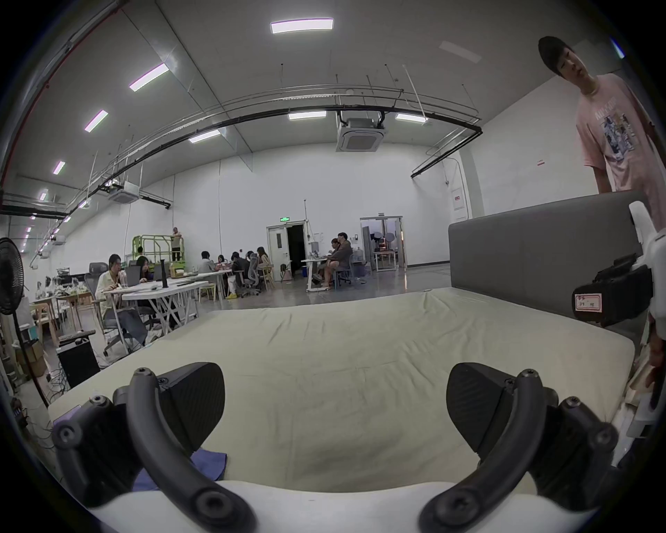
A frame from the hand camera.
Input: If I'm looking through this camera, how far away is point 264,176?
Output: 675 cm
Input: So how far away from us is point 253,279 in this picture?
Output: 457 cm
Input: How far away does point 353,297 sit from the point where this was shot?
Output: 368 cm
Input: Estimate the camera's range to point 200,143.
Output: 501 cm
Input: What's the distance between point 353,297 and point 434,252?
Output: 539 cm
